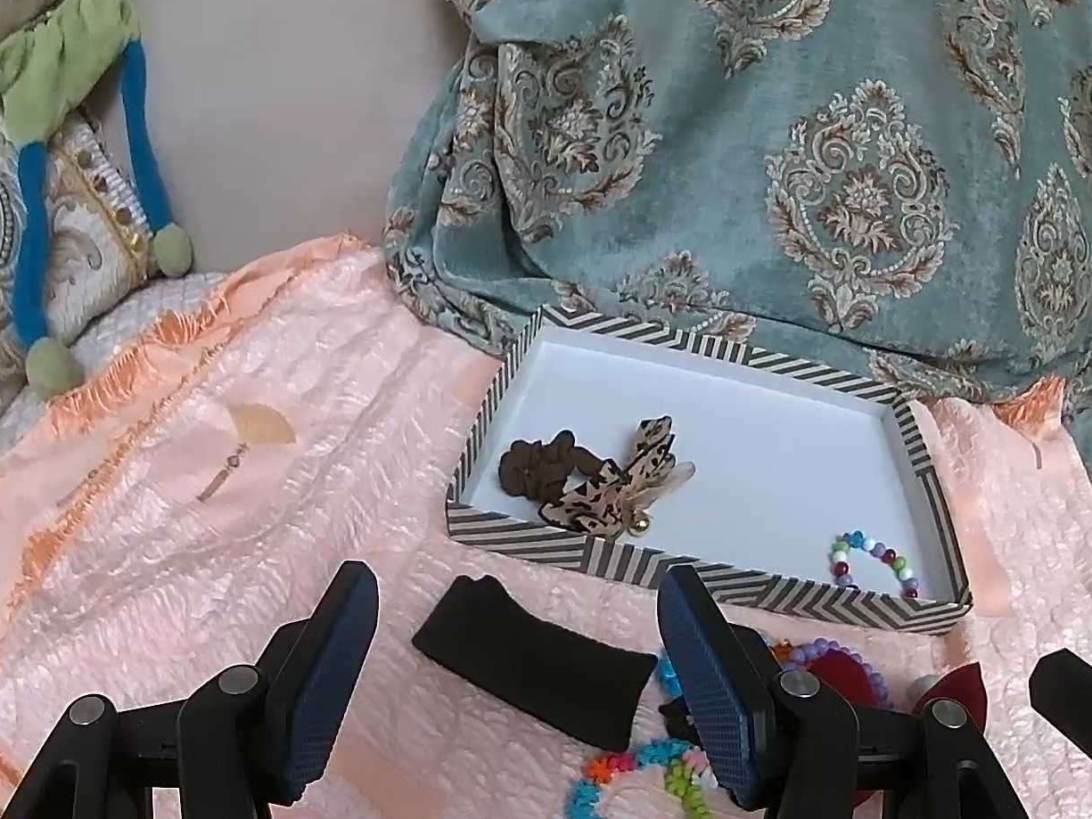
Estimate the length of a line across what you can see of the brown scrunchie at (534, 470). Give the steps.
Physical size ≈ 5.2 cm
Edge pixels: (507, 492), (576, 443)
Size in pixels = sqrt((576 - 507)^2 + (492 - 443)^2) = 85 px
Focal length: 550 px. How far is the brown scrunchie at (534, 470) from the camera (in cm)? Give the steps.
Distance = focal length * physical size / size in pixels = 550 * 5.2 / 85 = 33.6 cm
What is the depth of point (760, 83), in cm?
40.7
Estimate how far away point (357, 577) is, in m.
0.104
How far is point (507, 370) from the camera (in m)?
0.386
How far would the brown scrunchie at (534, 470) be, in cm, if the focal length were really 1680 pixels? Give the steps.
Distance = focal length * physical size / size in pixels = 1680 * 5.2 / 85 = 102.8 cm
